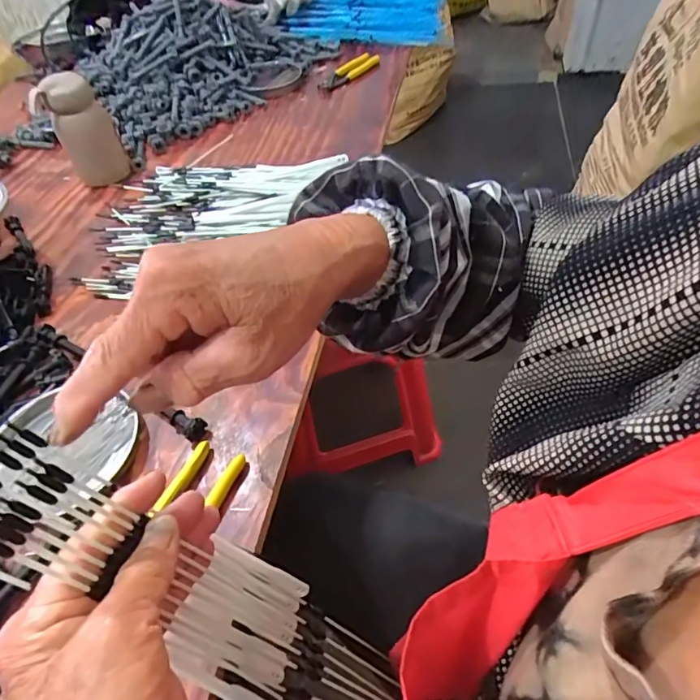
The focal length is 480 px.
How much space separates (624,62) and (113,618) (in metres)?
2.531

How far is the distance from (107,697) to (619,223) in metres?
0.300

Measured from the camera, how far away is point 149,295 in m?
0.189

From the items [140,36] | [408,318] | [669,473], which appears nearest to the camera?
[669,473]

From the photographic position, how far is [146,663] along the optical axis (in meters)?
0.188

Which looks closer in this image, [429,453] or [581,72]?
[429,453]

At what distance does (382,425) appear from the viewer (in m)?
1.059

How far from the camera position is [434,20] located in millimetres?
1046

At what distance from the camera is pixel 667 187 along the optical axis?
0.223 m

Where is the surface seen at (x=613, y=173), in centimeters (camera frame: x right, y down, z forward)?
(71.3, -47.8, 128.9)

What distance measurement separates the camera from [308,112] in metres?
0.834

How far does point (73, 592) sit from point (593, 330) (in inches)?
10.60

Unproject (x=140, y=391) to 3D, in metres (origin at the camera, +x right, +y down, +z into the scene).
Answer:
(-0.096, 0.019, 0.218)

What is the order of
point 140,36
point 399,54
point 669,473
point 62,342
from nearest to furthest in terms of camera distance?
point 669,473 → point 62,342 → point 140,36 → point 399,54

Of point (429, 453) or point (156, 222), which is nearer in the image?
point (156, 222)

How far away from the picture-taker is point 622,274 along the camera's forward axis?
22.4 centimetres

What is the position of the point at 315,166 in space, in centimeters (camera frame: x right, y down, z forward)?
(-4.5, -23.8, 61.6)

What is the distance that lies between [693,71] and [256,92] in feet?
2.939

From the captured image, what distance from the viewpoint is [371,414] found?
1.043m

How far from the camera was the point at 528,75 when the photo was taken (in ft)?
7.812

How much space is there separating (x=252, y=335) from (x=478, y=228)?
0.162 metres

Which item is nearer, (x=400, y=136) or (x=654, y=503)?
(x=654, y=503)

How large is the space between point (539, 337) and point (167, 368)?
192 millimetres
